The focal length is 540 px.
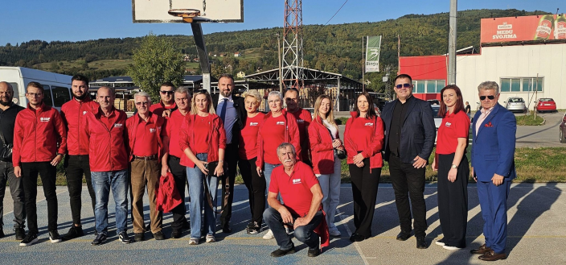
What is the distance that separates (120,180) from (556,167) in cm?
1102

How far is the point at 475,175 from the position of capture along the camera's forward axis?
6076mm

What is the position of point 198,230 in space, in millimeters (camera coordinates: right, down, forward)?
(-1011, 1180, 6439)

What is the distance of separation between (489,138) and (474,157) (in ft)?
0.96

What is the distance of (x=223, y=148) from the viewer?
6.46 metres

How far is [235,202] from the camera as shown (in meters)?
9.20

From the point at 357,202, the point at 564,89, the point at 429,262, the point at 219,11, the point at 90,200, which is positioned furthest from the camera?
the point at 564,89

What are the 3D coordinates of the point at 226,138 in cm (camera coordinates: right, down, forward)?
(-73, 7, 692)

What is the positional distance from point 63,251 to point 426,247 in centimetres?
422

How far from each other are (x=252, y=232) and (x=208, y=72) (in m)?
6.35

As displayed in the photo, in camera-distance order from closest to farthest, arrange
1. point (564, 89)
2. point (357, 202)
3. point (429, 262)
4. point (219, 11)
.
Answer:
1. point (429, 262)
2. point (357, 202)
3. point (219, 11)
4. point (564, 89)

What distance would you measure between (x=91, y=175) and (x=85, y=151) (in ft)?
1.03

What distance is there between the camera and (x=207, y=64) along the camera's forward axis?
12821mm

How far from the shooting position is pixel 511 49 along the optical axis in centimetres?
5157

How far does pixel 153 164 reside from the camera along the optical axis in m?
6.58

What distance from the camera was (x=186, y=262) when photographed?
5685 mm

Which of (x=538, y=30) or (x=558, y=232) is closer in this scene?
(x=558, y=232)

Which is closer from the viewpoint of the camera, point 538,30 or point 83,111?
point 83,111

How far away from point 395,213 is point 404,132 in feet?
7.62

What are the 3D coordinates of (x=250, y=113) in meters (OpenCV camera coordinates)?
(-0.42, -0.25, 6.94)

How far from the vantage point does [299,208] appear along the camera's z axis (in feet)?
19.3

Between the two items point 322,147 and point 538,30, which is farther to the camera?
point 538,30

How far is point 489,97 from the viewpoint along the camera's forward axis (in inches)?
225
